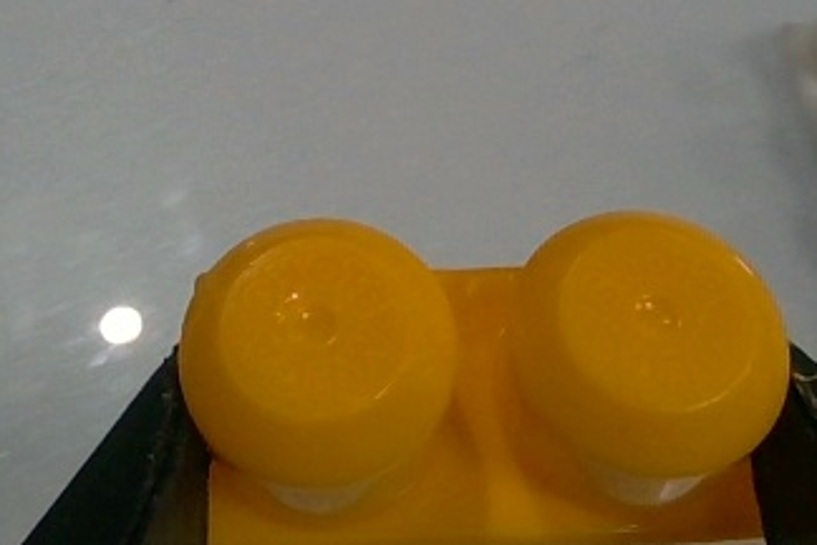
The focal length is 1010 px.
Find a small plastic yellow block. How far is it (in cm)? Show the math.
Position in the image: (578, 397)
Endpoints: (186, 391), (788, 374)
Apparent span = √((788 − 186)² + (391 − 374)²) = 602 px
True span ≈ 5.2 cm
Depth = focal length × true span / apparent span = 1010 × 5.2 / 602 = 8.7 cm
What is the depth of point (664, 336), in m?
0.088
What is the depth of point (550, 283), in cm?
9.2
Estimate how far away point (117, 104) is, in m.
0.288
